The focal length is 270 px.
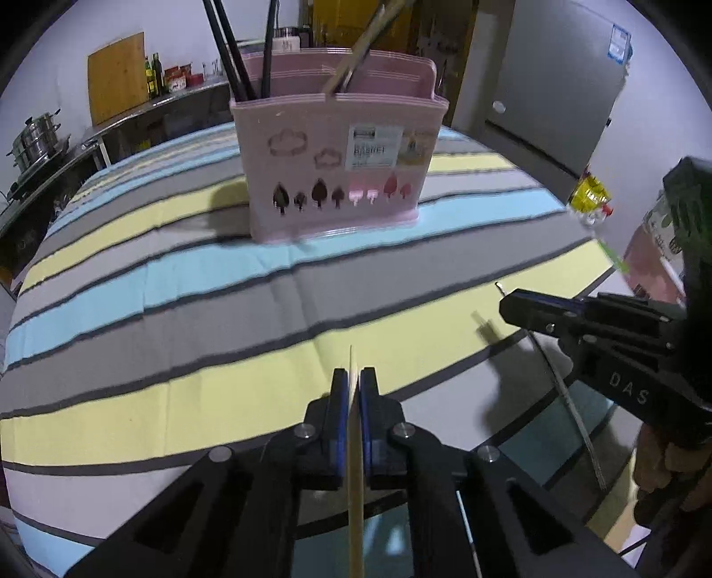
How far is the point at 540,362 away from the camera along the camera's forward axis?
0.158 m

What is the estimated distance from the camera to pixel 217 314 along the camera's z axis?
0.525 ft

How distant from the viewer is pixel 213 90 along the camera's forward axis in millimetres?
971

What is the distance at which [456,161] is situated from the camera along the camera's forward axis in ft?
1.029

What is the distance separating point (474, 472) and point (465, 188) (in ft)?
0.962

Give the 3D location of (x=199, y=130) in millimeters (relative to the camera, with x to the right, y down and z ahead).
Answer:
(-819, -943, 1077)

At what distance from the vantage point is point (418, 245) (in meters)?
0.210

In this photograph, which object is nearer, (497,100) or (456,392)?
(456,392)

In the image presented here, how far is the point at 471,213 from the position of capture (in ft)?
0.798

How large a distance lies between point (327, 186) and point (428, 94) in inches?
4.43

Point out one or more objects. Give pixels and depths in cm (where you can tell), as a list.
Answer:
- striped tablecloth (156, 311): 15.5 cm
- pink utensil basket (338, 178): 17.6 cm
- wooden chopstick (356, 489)

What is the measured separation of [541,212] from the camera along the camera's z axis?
26.4cm

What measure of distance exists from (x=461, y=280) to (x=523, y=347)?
68 mm

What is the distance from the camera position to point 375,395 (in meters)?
0.097

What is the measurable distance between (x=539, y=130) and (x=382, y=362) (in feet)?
3.884

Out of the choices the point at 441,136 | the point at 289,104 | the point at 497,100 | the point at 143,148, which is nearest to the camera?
the point at 289,104

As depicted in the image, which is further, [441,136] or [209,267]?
[441,136]

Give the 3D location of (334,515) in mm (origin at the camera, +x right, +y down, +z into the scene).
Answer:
(-9, 101, 104)
